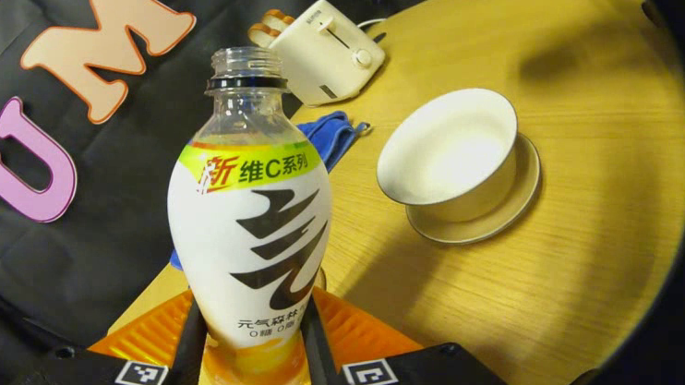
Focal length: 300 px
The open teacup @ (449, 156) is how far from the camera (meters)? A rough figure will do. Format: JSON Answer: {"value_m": 0.19}
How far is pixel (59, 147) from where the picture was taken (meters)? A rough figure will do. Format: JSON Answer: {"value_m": 0.43}
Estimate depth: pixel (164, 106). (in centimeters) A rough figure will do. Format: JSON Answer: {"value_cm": 55}
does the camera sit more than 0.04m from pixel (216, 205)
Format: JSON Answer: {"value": true}
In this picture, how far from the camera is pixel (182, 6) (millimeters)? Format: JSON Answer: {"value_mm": 500}
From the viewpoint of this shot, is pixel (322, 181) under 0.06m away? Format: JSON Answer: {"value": false}
